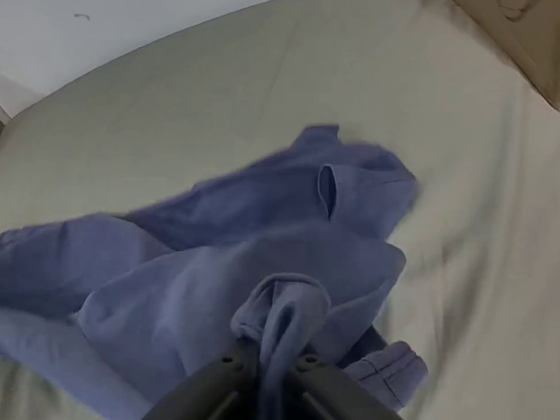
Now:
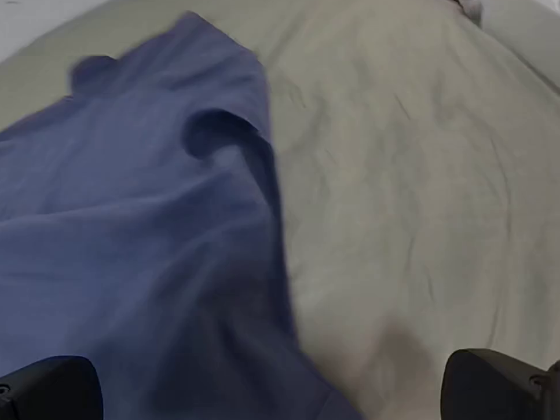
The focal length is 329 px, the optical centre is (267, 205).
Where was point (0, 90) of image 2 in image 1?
[75, 152]
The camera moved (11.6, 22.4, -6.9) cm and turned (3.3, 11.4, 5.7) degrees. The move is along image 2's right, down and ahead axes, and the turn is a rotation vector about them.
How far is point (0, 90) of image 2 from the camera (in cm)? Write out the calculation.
Match in image 1: (75, 152)
Lens distortion: too large to triangulate
Depth ≈ 53.8 cm
